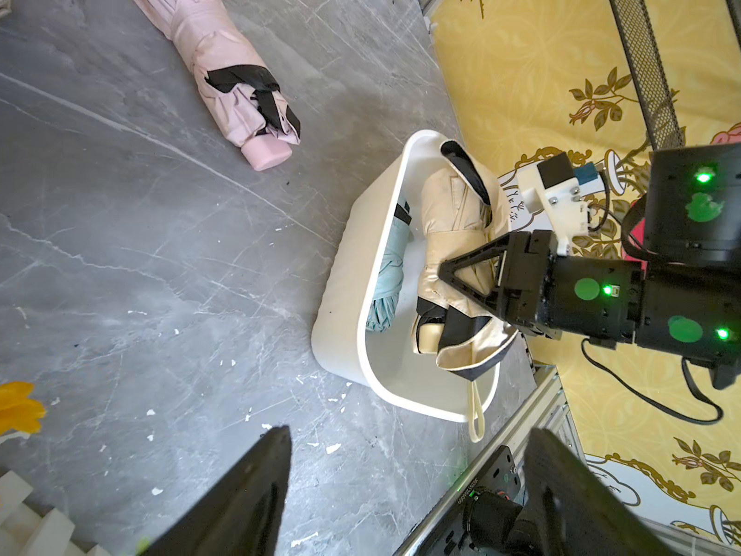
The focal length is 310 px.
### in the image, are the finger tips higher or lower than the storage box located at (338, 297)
lower

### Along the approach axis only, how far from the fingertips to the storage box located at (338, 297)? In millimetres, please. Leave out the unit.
193

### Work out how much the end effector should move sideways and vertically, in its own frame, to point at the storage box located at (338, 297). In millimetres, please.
left 63 / down 69

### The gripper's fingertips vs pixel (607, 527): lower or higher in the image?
higher

